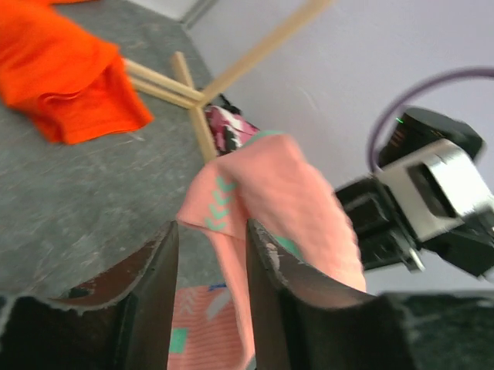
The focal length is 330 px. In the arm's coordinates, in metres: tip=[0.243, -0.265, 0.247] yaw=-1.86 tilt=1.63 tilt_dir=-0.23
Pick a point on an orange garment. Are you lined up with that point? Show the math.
Orange garment: at (52, 67)
Spot straight below the gripper: (12, 354)
Offset right in the picture ≈ -0.092 m (measured parallel to the ground, though from here the point appears right of the landing spot)
Offset up in the picture ≈ 0.289 m
Picture right, in the arm's axes = (cos(yaw), sin(yaw)) = (cos(-1.86), sin(-1.86)) = (-0.285, -0.958)
Picture up, in the arm's axes = (-sin(yaw), cos(yaw)) = (0.958, -0.285)
Move = offset right × picture right + offset up × picture up = -0.092 × (-0.285, -0.958) + 0.289 × (0.958, -0.285) = (0.303, 0.006) m
New position = tip + move = (0.243, -0.265) + (0.303, 0.006) = (0.546, -0.259) m
Length of the move = √(0.303² + 0.006²) = 0.303 m
Lined up (within 0.02 m)? 0.303 ≥ 0.02, so no
